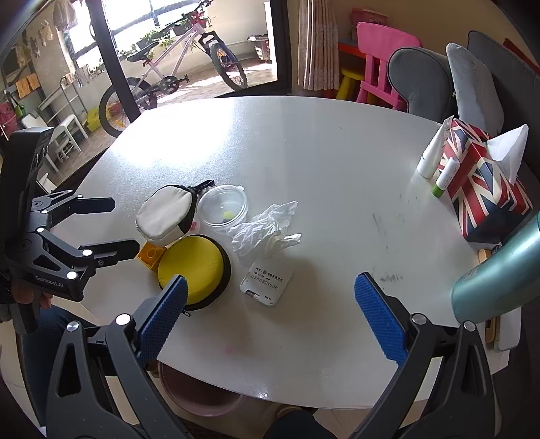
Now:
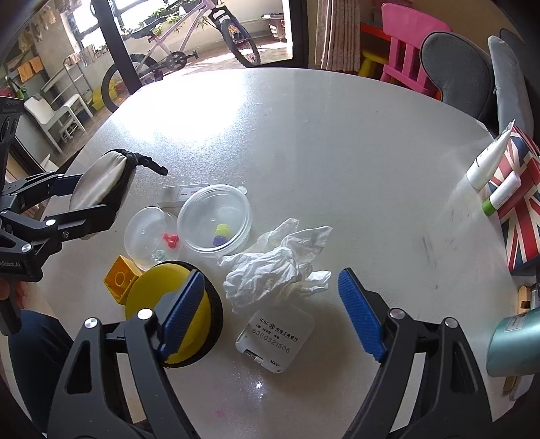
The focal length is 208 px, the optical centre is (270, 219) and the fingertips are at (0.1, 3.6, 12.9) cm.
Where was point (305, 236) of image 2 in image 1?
[282, 209]
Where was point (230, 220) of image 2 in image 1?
[233, 206]
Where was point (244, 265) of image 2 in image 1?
[244, 229]
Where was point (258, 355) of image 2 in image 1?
[256, 293]
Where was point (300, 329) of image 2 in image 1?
[284, 272]
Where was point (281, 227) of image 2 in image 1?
[268, 210]
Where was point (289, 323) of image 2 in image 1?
[276, 268]
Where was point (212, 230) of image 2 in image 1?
[220, 214]
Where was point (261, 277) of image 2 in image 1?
[256, 232]
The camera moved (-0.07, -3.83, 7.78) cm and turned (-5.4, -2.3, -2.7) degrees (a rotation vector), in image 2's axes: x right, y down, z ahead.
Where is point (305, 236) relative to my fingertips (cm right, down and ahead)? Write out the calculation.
Match in image 1: (282, 209)
Lens distortion: small
With the camera's turn undone = (282, 209) rotated by (5.4, 2.3, 2.7) degrees = (291, 190)
Disparity in y = 190 - 236 = -46 px
Pixels from centre = 190 - 219 = -29 px
Depth = (focal length * move down - pixels from centre * move ahead) / disparity = (208 * (-3.83) - (-29) * 7.78) / (-46) = (-796.64 - (-225.62)) / (-46) = -571.02 / (-46) = 12.4 cm
Right of the camera = (x - centre x) * depth / focal length = (305 - 270) * 12.4 / 208 = 2.1 cm
Down from the camera = (y - centre y) * depth / focal length = (236 - 219) * 12.4 / 208 = 1.0 cm
From the fingertips = (right, down, depth) - fingertips = (2.1, 1.0, 12.4) - (0.1, 3.6, 12.9) = (2.0, -2.6, -0.5) cm
Between the fingers? no
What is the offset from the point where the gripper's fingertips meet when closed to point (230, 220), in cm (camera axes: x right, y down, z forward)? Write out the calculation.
Match in image 1: (233, 206)
Lens distortion: small
With the camera's turn undone = (233, 206) rotated by (5.4, 2.3, 2.7) degrees = (242, 185)
Disparity in y = 185 - 220 = -35 px
Pixels from centre = 185 - 219 = -34 px
Depth = (focal length * move down - pixels from centre * move ahead) / disparity = (208 * (-3.83) - (-34) * 7.78) / (-35) = (-796.64 - (-264.52)) / (-35) = -532.12 / (-35) = 15.2 cm
Right of the camera = (x - centre x) * depth / focal length = (230 - 270) * 15.2 / 208 = -2.9 cm
Down from the camera = (y - centre y) * depth / focal length = (220 - 219) * 15.2 / 208 = 0.1 cm
From the fingertips = (right, down, depth) - fingertips = (-2.9, 0.1, 15.2) - (0.1, 3.6, 12.9) = (-3.0, -3.5, 2.3) cm
Between the fingers? no
